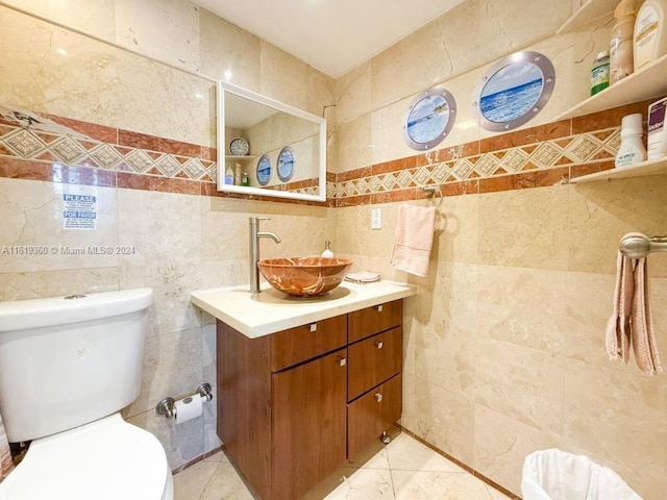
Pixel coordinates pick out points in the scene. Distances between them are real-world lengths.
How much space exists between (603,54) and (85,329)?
193 cm

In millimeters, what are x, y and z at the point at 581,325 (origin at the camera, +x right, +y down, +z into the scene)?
(912, 278, 998)

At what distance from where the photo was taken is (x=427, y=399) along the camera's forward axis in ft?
4.76

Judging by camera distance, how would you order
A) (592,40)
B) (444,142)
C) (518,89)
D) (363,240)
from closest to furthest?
(592,40) < (518,89) < (444,142) < (363,240)

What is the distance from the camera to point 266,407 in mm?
987

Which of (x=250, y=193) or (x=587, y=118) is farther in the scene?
(x=250, y=193)

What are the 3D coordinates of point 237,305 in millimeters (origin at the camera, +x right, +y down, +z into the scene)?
(-393, 227, 1104)

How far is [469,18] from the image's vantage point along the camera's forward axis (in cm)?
124

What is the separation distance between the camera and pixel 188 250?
129cm

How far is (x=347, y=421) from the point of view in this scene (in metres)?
1.21

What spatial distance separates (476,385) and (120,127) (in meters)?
1.92

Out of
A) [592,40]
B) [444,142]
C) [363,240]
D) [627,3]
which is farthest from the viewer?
[363,240]

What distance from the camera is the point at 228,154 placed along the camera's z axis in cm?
138

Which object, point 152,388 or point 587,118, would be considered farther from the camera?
point 152,388

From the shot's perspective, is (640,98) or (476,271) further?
(476,271)

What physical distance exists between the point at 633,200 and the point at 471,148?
1.93 ft

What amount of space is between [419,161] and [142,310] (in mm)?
1453

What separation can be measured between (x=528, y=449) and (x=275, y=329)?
3.83 ft

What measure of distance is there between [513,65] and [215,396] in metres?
2.05

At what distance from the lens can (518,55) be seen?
1.11 m

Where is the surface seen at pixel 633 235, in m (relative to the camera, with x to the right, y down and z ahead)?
(0.79, -0.04, 0.71)

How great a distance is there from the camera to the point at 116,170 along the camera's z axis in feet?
3.61

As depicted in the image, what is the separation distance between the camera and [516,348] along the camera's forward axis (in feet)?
3.76
